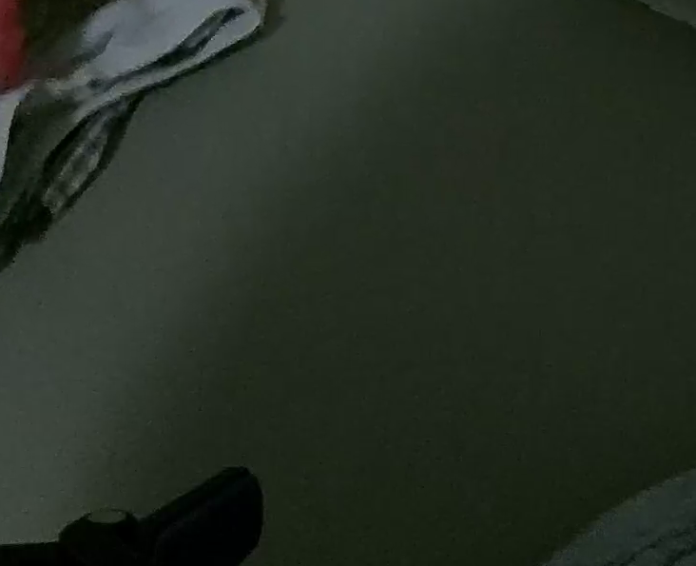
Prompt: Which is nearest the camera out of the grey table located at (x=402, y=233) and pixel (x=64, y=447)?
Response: pixel (x=64, y=447)

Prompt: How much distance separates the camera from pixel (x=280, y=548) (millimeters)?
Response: 200 mm

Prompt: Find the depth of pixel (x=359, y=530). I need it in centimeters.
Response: 20.4 cm

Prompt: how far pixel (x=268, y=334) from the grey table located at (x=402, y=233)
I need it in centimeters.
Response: 6.8 cm

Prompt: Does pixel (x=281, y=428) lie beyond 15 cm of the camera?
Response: yes

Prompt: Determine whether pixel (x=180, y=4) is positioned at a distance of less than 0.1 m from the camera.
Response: no

